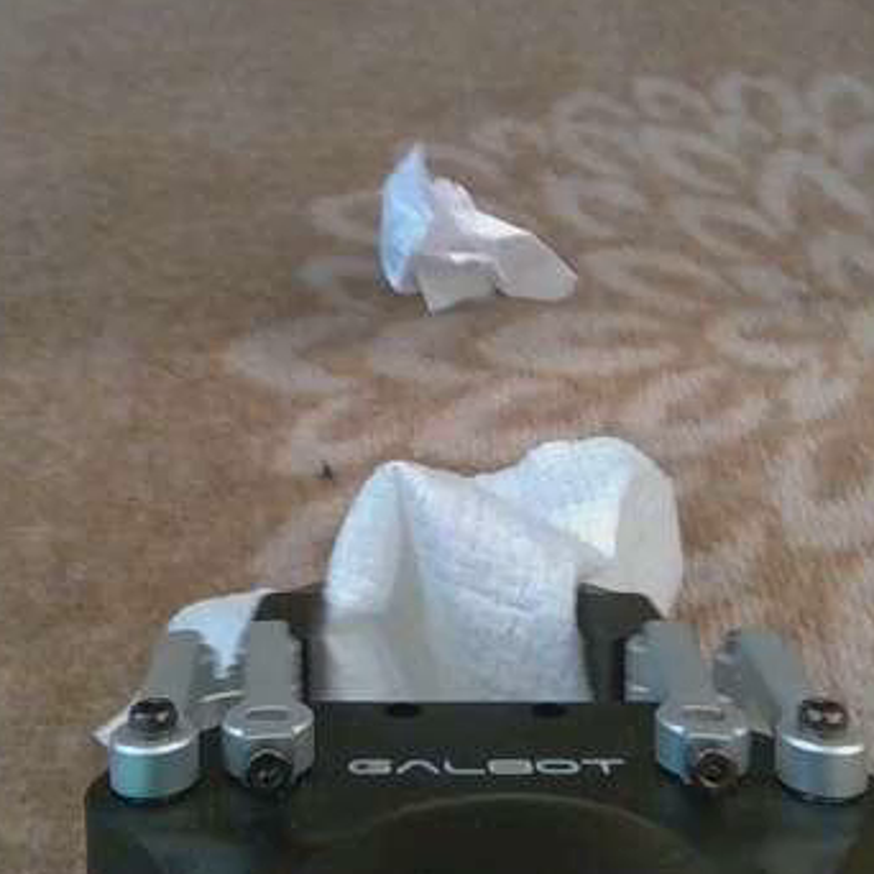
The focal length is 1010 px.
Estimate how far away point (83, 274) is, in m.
0.402
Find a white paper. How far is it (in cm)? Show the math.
Position in the image: (451, 251)
Opposite edges: (427, 302), (493, 217)
Apparent size = sqrt((493 - 427)^2 + (302 - 217)^2) = 108 px
Actual size: about 4.0 cm
Depth = focal length * actual size / apparent size = 1010 * 4.0 / 108 = 37.4 cm
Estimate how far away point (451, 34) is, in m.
0.572
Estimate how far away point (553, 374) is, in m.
0.343
